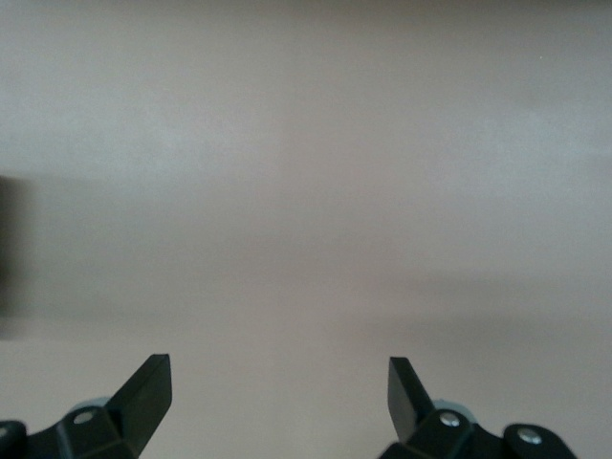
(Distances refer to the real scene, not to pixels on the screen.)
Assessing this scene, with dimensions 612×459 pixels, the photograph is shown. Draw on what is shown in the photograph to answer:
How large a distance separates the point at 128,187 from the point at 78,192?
0.076 m

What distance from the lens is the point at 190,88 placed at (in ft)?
1.750

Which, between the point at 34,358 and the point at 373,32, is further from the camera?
the point at 34,358

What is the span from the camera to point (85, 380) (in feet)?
1.877

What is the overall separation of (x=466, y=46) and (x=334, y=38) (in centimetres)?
18.8

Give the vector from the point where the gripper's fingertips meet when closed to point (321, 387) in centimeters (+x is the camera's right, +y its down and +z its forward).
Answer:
(3.1, 18.2, 40.5)

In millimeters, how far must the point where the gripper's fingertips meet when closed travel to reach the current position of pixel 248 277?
400

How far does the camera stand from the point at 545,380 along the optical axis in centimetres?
56.2

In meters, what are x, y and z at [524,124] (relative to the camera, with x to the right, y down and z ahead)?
(0.313, -0.154, 0.531)

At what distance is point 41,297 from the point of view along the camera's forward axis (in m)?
0.563

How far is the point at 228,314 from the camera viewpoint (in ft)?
1.839

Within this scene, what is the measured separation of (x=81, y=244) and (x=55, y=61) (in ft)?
0.882

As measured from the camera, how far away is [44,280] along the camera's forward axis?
561mm

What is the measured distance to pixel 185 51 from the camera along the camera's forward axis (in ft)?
1.736

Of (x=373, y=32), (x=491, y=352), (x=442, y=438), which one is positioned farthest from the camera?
(x=491, y=352)

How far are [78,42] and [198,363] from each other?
19.93 inches

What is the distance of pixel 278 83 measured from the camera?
53.1 centimetres

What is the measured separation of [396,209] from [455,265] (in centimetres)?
12.2

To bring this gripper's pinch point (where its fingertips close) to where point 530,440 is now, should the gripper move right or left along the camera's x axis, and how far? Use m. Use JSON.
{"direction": "right", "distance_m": 0.068}

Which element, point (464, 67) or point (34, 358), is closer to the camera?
point (464, 67)

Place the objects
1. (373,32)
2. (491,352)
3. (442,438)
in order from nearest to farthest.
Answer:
(442,438) → (373,32) → (491,352)

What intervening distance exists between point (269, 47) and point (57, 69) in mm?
310

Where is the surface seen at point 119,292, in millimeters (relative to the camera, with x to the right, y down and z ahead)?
(-288, 93, 560)

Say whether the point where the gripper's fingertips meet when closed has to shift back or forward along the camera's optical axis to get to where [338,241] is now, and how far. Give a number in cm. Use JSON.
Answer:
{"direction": "forward", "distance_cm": 38.5}

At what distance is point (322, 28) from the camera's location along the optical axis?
1.719 feet

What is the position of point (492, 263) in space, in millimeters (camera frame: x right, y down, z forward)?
(275, 48, 549)

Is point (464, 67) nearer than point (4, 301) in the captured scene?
Yes
